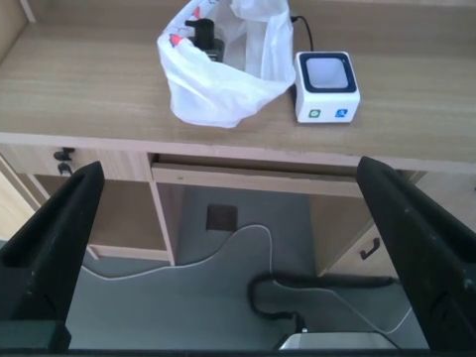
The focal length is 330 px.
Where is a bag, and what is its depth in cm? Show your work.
Pixel: (221, 90)
Edges: (162, 63), (293, 63)
Size in the image = 293 - 162 = 131 px
Actual size: about 21.9 cm
Distance from the camera = focal length * actual size / size in the image = 330 * 21.9 / 131 = 55.2 cm
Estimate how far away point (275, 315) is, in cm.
106.9
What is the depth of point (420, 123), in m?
0.574
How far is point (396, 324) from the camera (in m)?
1.060
